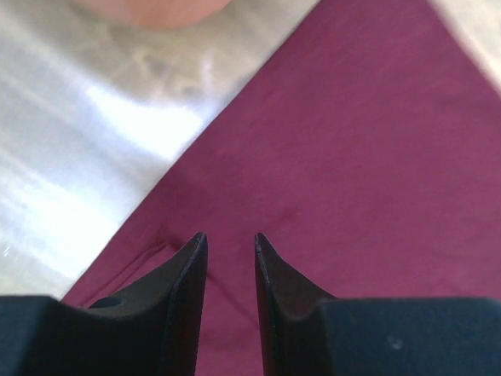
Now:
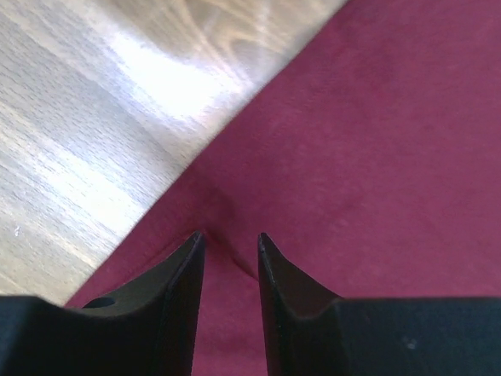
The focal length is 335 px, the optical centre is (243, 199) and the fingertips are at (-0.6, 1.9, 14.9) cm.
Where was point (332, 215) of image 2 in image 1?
[275, 223]
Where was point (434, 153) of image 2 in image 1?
[353, 170]
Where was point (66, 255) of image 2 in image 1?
[50, 270]
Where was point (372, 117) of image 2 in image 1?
[301, 142]
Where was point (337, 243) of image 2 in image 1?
[281, 247]
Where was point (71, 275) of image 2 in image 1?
[54, 288]
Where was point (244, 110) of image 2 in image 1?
[196, 142]
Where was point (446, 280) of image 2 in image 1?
[376, 274]
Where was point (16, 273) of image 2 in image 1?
[5, 289]
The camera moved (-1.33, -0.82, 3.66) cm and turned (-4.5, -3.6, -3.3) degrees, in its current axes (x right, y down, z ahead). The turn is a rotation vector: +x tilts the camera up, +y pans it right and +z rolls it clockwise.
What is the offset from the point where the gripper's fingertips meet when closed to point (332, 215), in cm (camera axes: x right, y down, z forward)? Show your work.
Match in image 1: (275, 223)
Lens distortion: small
With the camera's turn undone = (275, 223) rotated by (4.5, 3.6, 3.3) degrees = (296, 199)
Disparity in x = 296 - 332 = -36 px
Pixels from centre = 296 - 243 = 53 px
Depth = (focal length * move right - pixels from centre * move ahead) / disparity = (335 * (-1.33) - 53 * 3.66) / (-36) = (-445.55 - 193.98) / (-36) = -639.53 / (-36) = 17.8 cm
Right of the camera = (x - centre x) * depth / focal length = (332 - 243) * 17.8 / 335 = 4.7 cm
Down from the camera = (y - centre y) * depth / focal length = (215 - 199) * 17.8 / 335 = 0.9 cm
Offset = (right, down, depth) - fingertips = (4.7, 0.9, 17.8) - (-0.6, 1.9, 14.9) = (5.3, -1.0, 2.9) cm
Is that point where the fingertips would close? no
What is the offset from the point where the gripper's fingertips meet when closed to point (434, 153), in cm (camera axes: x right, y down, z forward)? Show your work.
Match in image 1: (353, 170)
Lens distortion: small
With the camera's turn undone = (353, 170) rotated by (4.5, 3.6, 3.3) degrees = (380, 150)
Disparity in x = 380 - 434 = -54 px
Pixels from centre = 380 - 243 = 137 px
Depth = (focal length * move right - pixels from centre * move ahead) / disparity = (335 * (-1.33) - 137 * 3.66) / (-54) = (-445.55 - 501.42) / (-54) = -946.97 / (-54) = 17.5 cm
Right of the camera = (x - centre x) * depth / focal length = (434 - 243) * 17.5 / 335 = 10.0 cm
Down from the camera = (y - centre y) * depth / focal length = (153 - 199) * 17.5 / 335 = -2.4 cm
Offset = (right, down, depth) - fingertips = (10.0, -2.4, 17.5) - (-0.6, 1.9, 14.9) = (10.6, -4.3, 2.6) cm
Is that point where the fingertips would close? no
